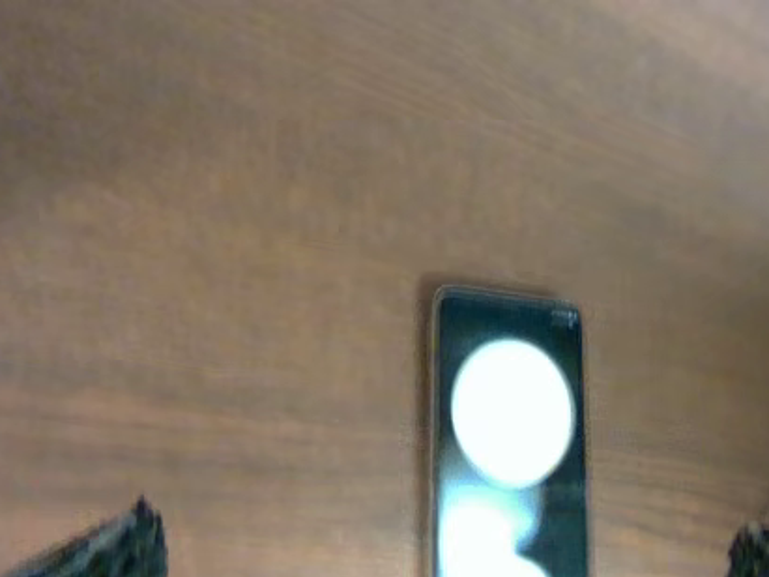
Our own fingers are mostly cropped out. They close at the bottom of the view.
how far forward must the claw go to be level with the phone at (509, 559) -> About 10.6 cm
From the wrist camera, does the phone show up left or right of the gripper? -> Right
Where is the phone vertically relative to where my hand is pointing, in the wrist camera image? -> Down: 11.2 cm
